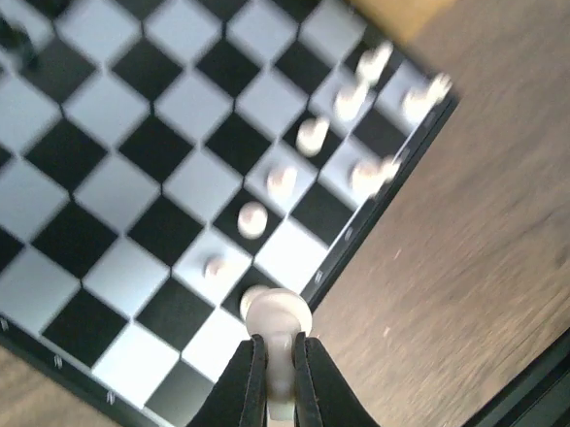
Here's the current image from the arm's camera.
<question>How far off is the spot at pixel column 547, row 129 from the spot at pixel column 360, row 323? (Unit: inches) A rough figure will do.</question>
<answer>8 in</answer>
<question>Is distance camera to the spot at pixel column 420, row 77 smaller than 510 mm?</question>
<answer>yes</answer>
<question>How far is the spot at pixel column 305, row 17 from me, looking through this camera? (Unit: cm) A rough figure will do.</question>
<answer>24 cm</answer>
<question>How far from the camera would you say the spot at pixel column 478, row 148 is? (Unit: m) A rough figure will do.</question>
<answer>0.28 m</answer>
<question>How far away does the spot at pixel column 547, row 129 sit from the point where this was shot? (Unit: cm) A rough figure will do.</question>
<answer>29 cm</answer>
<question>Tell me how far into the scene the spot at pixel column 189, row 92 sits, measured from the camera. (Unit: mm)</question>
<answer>213 mm</answer>
